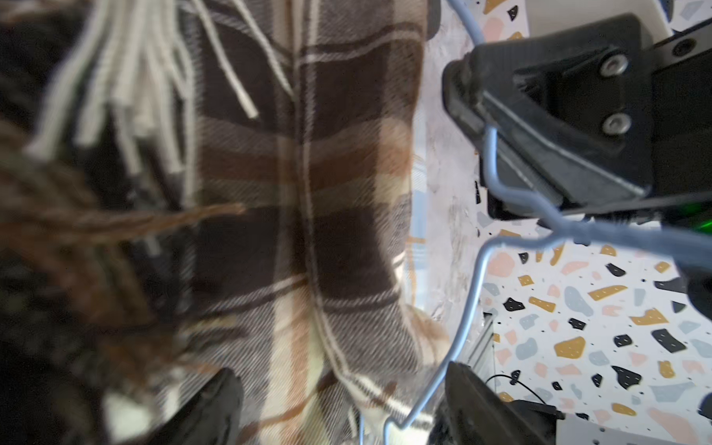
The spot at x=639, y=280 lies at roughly 52 centimeters from the camera.
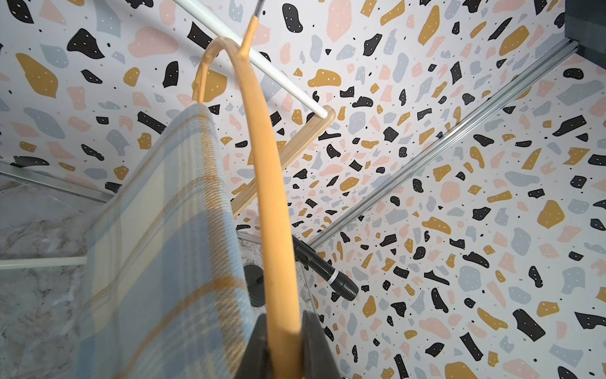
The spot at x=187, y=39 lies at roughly 37 centimeters from the camera.
